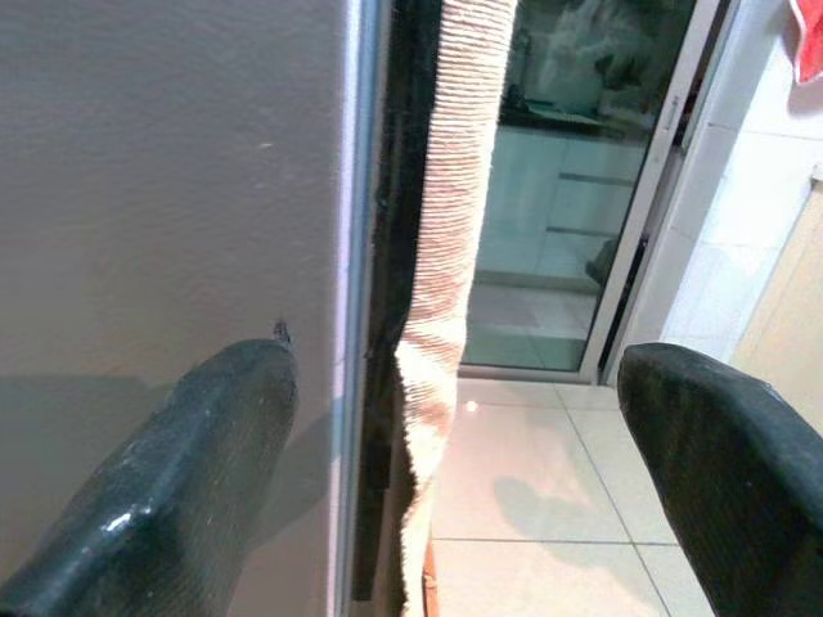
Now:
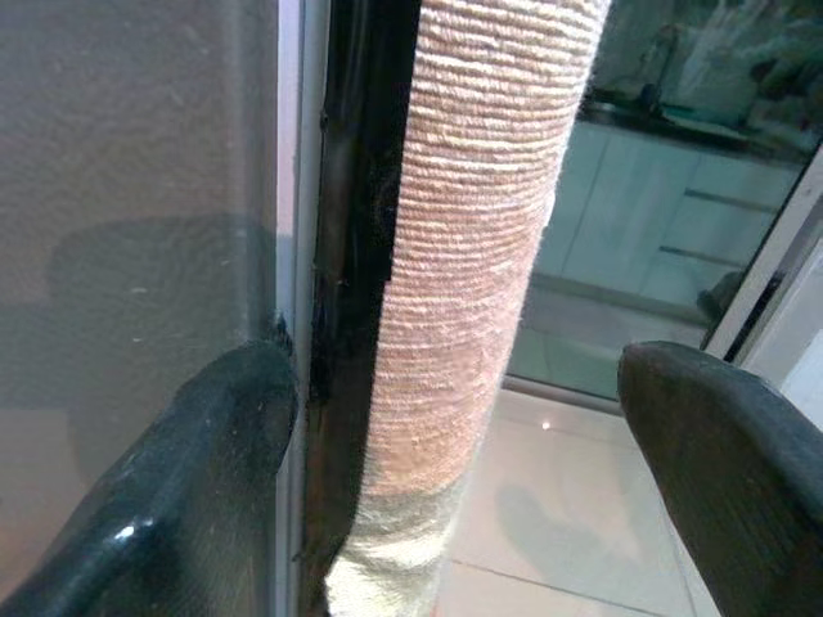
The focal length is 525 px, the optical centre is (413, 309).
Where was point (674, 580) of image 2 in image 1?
[609, 516]
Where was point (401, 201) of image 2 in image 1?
[433, 76]
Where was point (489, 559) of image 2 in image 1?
[446, 535]
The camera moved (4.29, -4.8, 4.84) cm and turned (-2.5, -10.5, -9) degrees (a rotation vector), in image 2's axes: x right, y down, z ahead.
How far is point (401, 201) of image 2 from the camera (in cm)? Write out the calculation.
Same point in image 1: (433, 76)
Lens distortion: small
With the camera's turn undone = (433, 76) rotated by (2.5, 10.5, 9) degrees = (573, 54)
Disparity in x = 573 − 401 = 172 px
Pixels from centre = 573 − 413 = 160 px
Depth = (focal length × move right − pixels from centre × move ahead) ÷ disparity = (525 × 4.29 − 160 × 4.84) ÷ 172 = (2252.25 − 774.4) ÷ 172 = 1477.85 ÷ 172 = 8.6 cm
